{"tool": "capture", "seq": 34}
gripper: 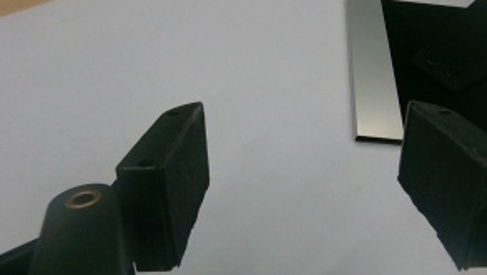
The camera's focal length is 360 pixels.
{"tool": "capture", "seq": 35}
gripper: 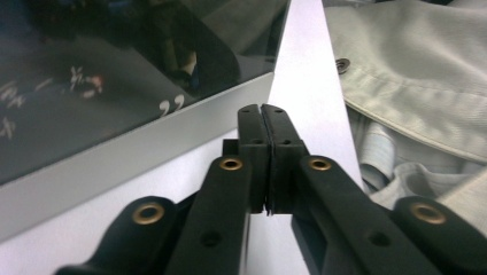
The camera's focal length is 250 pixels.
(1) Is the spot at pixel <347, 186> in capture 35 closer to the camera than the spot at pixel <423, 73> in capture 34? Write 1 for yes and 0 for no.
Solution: 1
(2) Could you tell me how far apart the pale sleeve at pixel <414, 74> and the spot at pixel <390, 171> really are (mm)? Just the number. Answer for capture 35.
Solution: 72
